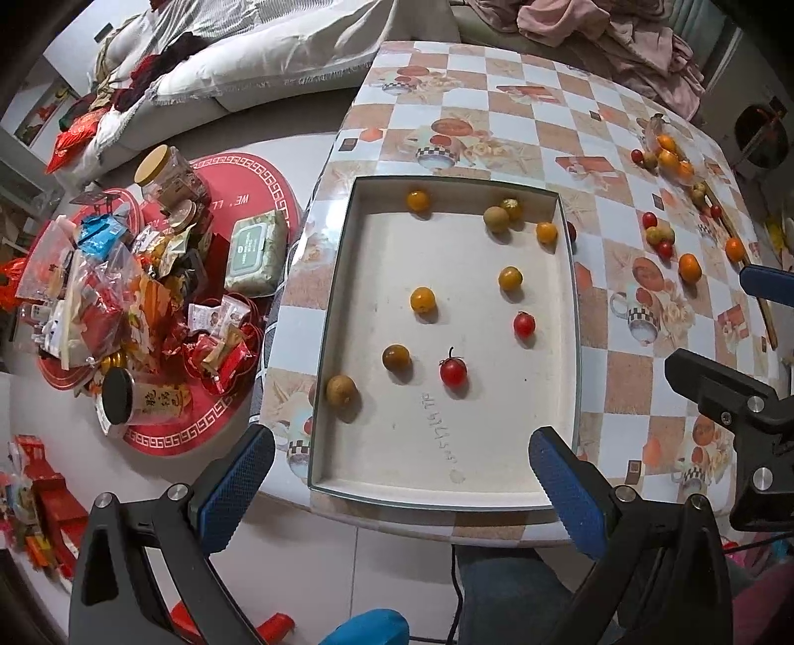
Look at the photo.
- Kindly provide the distance between the white tray at <381, 451> and the brown round fruit at <340, 390>. Measure in cm. Round it.
- ~6 cm.
- which one is more distant the jar at <166, 180> or the white tray at <381, 451>
- The jar.
